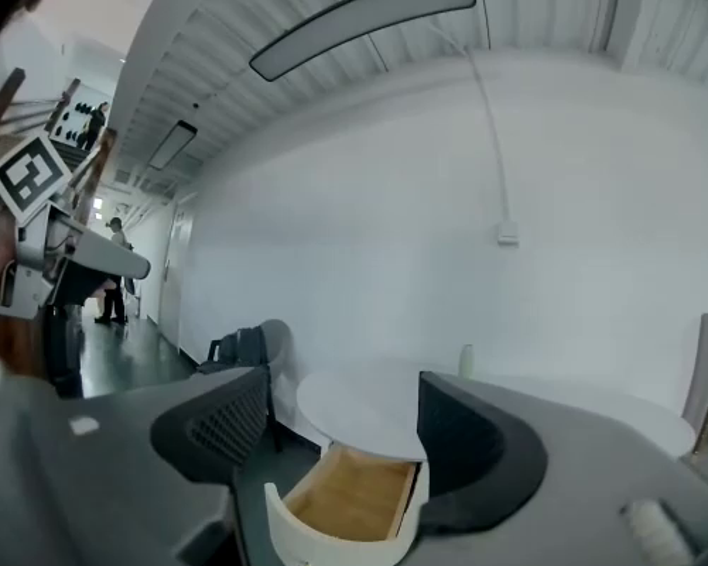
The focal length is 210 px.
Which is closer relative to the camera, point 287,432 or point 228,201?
point 287,432

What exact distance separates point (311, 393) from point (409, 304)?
579mm

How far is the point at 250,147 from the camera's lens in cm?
169.5

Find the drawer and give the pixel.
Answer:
(344, 501)

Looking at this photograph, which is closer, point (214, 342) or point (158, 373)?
point (214, 342)

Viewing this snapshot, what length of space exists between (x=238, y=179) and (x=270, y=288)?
3.989 feet

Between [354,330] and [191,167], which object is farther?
[191,167]

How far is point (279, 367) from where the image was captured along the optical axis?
1049 millimetres

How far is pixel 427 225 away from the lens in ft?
3.037

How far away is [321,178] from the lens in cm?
123.5

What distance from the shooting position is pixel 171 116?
4.341 ft

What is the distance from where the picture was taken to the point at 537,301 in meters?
0.702

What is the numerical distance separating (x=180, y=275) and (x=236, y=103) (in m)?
2.088

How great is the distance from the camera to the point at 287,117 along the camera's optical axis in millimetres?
1486

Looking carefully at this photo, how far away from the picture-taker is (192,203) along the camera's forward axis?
2.232 meters

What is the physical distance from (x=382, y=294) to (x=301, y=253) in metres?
0.567

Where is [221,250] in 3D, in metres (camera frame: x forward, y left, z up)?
(1.716, 1.215, 0.285)

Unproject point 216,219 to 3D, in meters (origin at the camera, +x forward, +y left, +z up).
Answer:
(1.828, 1.378, 0.626)
